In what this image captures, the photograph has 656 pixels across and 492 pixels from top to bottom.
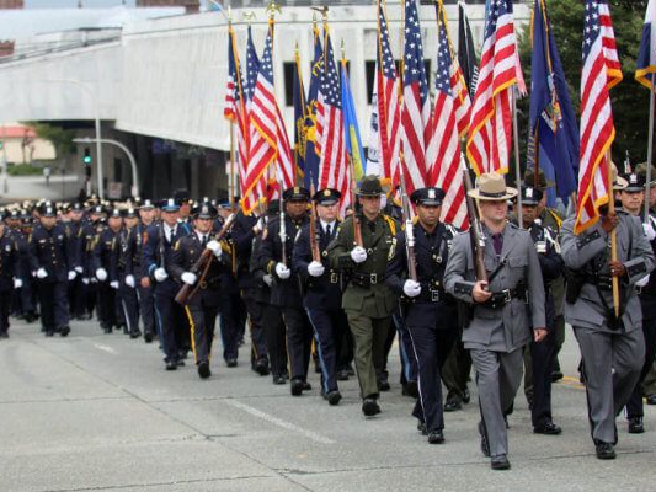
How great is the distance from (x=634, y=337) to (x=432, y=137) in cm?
365

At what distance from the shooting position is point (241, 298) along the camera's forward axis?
17699mm

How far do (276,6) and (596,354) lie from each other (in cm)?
916

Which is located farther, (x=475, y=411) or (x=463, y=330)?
(x=475, y=411)

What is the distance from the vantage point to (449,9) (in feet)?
160

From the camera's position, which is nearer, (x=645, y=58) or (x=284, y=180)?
(x=645, y=58)

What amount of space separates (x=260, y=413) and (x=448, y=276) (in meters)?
3.27

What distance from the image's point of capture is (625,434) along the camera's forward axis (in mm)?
11071

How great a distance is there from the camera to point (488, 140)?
1224 cm

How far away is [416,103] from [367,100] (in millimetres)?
38429

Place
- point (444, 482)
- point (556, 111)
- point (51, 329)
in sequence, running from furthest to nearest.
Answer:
point (51, 329) > point (556, 111) > point (444, 482)

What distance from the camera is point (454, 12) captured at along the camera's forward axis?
49.4 metres

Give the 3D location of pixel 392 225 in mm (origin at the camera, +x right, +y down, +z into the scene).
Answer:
(569, -181, 12916)

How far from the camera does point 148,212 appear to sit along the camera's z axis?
22193 millimetres

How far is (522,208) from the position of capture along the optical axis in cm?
1157

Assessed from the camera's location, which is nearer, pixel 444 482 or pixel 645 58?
pixel 444 482

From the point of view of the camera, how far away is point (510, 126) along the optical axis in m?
12.4

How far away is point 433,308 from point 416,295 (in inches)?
6.6

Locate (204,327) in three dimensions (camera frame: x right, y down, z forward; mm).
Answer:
(-1379, 917, 16260)

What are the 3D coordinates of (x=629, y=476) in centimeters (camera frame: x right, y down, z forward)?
(194, 148, 934)

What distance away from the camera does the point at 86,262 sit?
2503cm

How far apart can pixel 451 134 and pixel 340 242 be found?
1393 millimetres

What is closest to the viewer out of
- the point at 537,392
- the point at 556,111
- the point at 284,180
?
the point at 537,392
